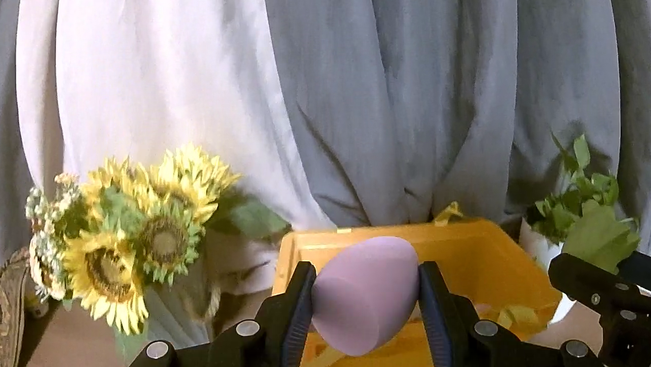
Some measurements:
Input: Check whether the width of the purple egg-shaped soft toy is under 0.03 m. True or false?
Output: false
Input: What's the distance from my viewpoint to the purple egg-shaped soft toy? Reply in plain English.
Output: I'd say 0.100 m.
